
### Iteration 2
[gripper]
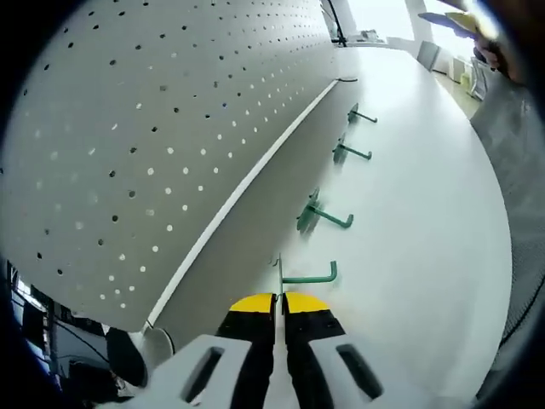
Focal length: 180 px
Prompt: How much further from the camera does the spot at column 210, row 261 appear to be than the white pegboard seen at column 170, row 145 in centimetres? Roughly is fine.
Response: 4


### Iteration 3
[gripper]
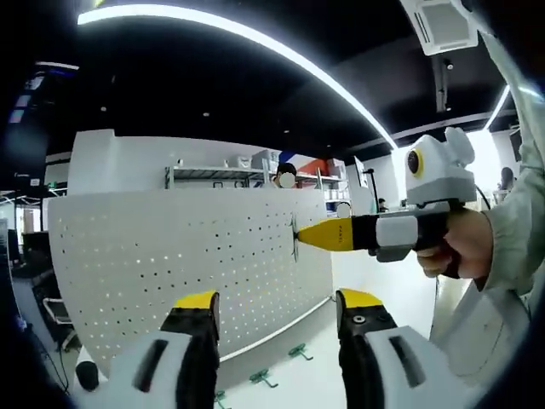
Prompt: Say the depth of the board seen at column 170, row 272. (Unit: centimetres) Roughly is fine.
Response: 26


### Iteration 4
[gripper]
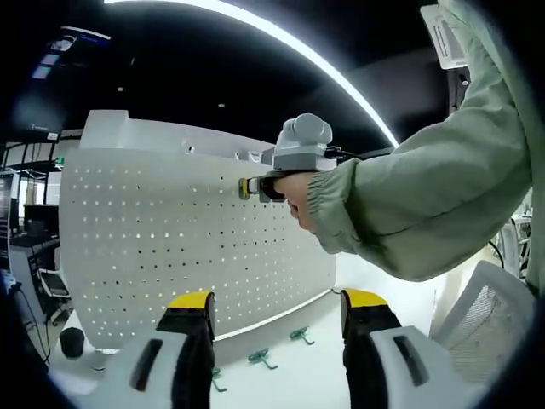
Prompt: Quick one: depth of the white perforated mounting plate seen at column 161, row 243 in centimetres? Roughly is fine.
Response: 25

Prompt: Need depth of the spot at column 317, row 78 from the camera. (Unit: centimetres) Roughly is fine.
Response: 200


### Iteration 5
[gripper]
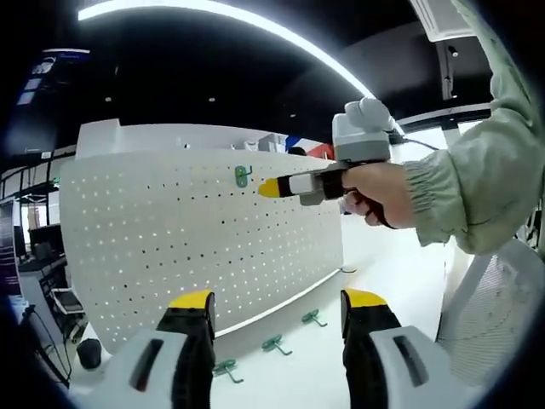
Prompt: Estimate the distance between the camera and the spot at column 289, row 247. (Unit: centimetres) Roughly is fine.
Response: 42

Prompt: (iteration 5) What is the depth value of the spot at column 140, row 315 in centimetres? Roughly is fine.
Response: 20

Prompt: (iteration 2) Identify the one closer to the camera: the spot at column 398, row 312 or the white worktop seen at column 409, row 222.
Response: spot at column 398, row 312

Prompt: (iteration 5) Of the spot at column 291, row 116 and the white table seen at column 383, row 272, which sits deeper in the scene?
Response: spot at column 291, row 116

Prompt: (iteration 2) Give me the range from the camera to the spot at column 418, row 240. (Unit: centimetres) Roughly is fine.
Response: 12

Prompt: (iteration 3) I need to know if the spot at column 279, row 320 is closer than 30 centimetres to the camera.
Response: Nope.

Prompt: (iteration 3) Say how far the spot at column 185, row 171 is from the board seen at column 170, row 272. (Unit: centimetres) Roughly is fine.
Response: 226

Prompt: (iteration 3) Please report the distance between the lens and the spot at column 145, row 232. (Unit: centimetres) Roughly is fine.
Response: 24

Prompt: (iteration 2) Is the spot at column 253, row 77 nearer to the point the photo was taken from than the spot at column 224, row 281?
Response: Nope.

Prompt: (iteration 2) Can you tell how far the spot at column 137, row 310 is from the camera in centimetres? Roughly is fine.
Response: 13

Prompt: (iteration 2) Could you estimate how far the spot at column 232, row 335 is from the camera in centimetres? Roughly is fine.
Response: 6

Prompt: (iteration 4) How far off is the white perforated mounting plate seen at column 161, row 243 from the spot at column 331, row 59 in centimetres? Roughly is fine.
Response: 256

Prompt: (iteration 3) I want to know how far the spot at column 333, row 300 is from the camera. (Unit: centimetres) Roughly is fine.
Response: 52

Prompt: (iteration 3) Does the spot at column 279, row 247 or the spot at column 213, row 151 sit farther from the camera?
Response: spot at column 213, row 151

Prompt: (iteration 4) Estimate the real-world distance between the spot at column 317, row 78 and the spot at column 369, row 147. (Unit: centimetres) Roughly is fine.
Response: 288

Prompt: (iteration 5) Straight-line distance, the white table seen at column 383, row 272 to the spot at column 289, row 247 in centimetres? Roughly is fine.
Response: 32

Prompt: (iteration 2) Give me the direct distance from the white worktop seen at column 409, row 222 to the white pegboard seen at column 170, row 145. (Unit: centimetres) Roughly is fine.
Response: 22

